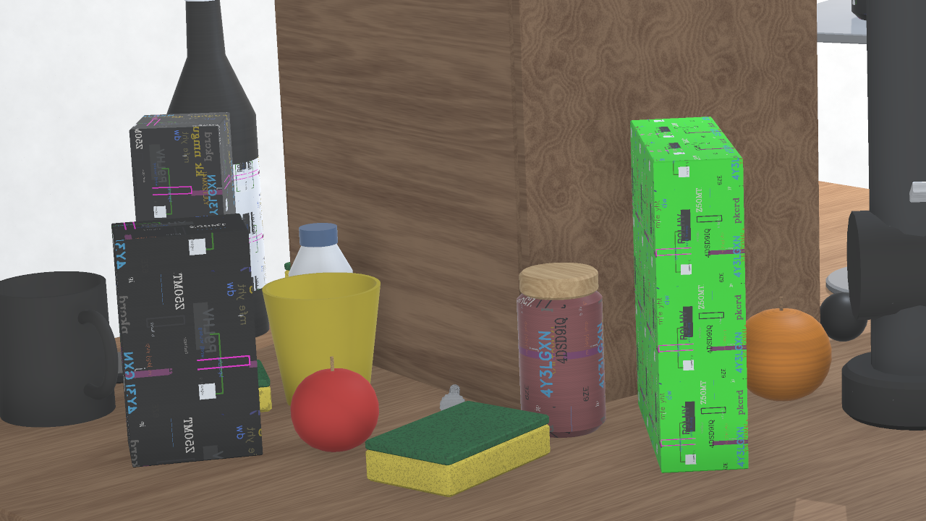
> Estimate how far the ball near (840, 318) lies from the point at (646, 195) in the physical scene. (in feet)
1.1 feet
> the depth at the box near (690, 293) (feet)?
5.3 feet
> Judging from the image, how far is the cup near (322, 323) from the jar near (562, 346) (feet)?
0.6 feet
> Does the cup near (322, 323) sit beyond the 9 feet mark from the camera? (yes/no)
No
